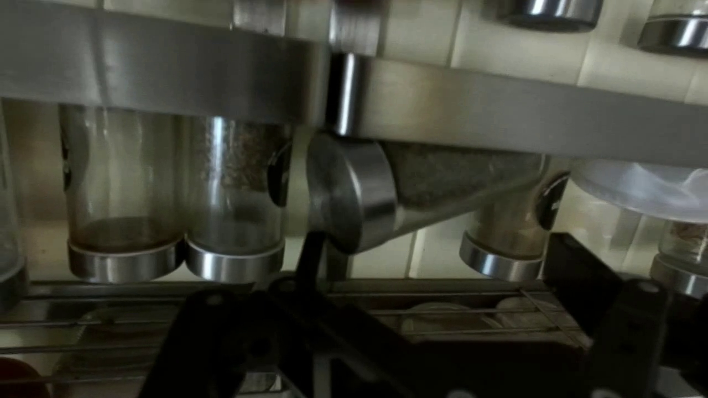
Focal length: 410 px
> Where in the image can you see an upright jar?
(x=236, y=193)
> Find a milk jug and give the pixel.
I can't see the milk jug here.
